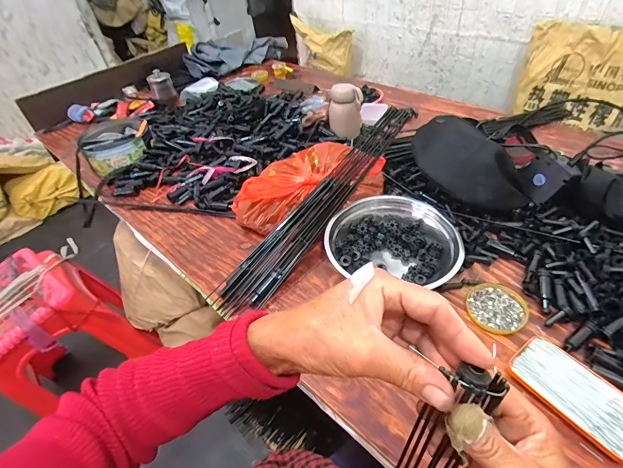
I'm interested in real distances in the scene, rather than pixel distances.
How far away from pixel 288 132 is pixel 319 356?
778mm

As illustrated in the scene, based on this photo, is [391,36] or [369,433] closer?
[369,433]

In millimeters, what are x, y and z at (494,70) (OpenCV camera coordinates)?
(905, -807, 1697)

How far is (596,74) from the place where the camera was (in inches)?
50.92

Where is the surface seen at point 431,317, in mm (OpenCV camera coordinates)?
(79, 55, 226)

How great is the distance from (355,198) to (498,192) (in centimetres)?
26.4

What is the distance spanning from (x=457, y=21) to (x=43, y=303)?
2045 mm

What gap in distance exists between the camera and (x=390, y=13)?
1.878 meters

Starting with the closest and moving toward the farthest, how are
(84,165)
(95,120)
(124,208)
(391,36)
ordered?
(124,208) < (84,165) < (95,120) < (391,36)

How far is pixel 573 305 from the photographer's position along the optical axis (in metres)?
0.509

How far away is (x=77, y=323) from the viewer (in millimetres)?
1007

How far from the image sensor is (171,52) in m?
1.403

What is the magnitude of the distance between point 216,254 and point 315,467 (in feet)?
1.356

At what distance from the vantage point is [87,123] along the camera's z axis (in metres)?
1.226

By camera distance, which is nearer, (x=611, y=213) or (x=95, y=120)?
(x=611, y=213)

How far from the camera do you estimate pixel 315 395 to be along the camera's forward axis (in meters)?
0.480

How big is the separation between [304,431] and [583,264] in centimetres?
91.1

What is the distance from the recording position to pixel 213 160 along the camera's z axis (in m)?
0.912

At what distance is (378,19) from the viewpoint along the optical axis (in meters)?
1.937

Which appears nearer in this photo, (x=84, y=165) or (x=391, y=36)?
(x=84, y=165)

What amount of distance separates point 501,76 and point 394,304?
1.927m

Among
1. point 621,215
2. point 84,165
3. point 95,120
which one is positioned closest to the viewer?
point 621,215

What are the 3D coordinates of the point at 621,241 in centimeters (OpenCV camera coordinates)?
(51.0, 1.2, 56.4)
